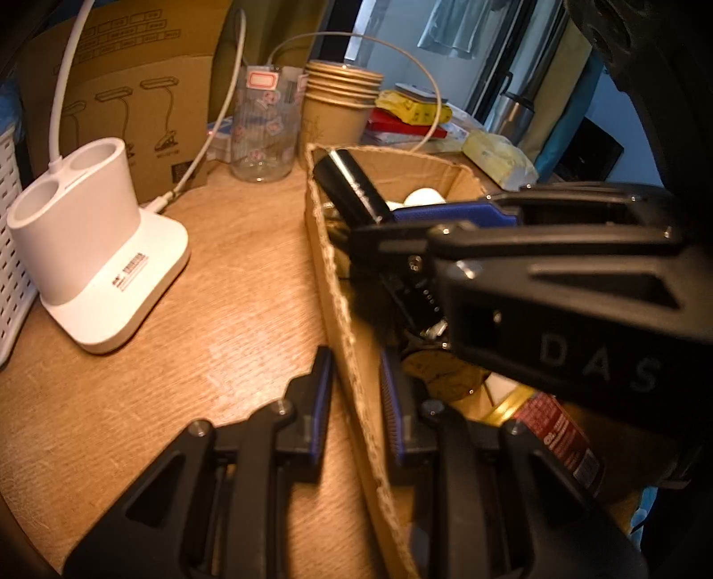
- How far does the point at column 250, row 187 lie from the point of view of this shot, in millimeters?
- Approx. 221 mm.
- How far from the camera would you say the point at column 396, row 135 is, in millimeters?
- Approx. 366 mm.
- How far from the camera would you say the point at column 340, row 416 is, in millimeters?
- Approx. 118 mm.
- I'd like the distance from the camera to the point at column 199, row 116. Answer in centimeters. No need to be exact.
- Approx. 16 cm.
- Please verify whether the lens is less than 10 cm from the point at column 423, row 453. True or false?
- True.
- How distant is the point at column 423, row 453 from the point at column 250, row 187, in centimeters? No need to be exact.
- Approx. 24 cm.
